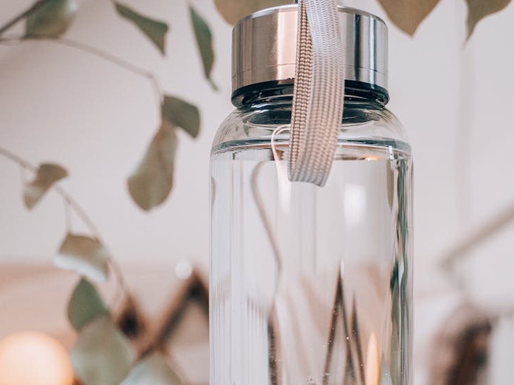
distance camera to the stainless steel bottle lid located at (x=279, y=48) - 16.2 inches
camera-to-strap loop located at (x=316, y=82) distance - 15.4 inches
